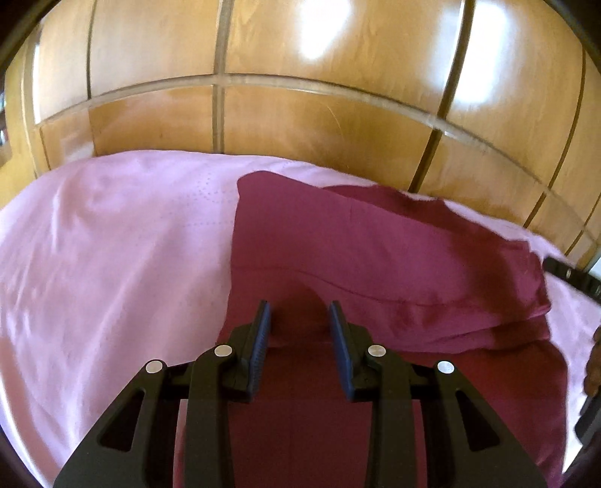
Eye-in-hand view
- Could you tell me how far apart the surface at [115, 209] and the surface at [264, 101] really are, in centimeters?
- Looks like 29.9 cm.
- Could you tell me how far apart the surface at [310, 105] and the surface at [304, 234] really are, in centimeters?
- Looks like 27.6 cm.
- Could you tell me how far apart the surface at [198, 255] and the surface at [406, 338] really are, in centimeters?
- Looks like 21.2 cm.
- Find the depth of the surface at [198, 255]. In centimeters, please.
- I'd estimate 22.6 cm.
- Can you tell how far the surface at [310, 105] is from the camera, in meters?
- About 0.341 m.
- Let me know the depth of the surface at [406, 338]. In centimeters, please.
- Close to 15.4 cm.
